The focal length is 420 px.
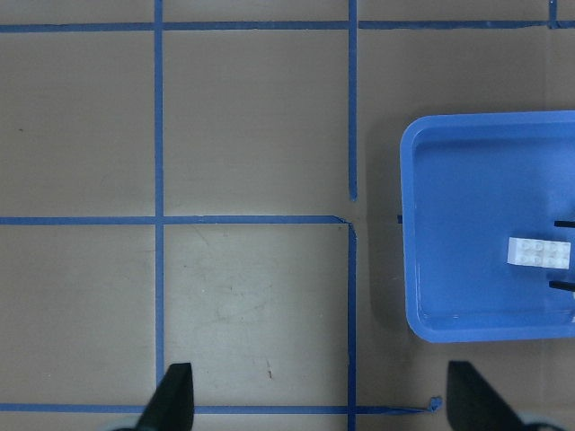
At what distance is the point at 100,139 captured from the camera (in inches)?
20.58

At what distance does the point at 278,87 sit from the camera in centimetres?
51.9

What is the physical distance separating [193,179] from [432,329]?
342 mm

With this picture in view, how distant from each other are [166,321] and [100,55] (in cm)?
34.6

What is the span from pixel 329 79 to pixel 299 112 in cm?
5.5

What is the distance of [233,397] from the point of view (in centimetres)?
52.4

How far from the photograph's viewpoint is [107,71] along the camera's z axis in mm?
521

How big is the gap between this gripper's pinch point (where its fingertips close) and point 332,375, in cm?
39.1

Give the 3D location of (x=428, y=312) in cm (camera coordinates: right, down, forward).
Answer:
(17.0, 12.2, 51.7)

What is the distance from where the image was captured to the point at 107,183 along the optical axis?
524mm

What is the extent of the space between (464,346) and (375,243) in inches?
6.64

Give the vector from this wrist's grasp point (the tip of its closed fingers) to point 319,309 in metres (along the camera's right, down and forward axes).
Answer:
(0.023, 0.060, 0.361)

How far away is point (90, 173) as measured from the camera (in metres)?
0.524

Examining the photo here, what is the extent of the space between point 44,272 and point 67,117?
19.9cm

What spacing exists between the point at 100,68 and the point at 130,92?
49 mm

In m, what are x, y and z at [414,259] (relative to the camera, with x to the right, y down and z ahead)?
(0.144, 0.052, 0.486)

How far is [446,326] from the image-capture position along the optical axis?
0.497 m

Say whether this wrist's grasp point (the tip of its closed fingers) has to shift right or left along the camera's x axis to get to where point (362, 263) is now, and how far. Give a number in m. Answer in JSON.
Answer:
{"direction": "right", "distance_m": 0.077}

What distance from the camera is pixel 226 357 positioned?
1.720 feet

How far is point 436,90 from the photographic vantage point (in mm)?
515

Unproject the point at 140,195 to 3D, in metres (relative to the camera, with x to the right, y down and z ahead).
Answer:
(-0.190, -0.025, 0.523)

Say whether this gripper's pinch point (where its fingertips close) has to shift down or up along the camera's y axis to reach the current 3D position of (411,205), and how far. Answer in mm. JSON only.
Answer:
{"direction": "up", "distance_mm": 70}
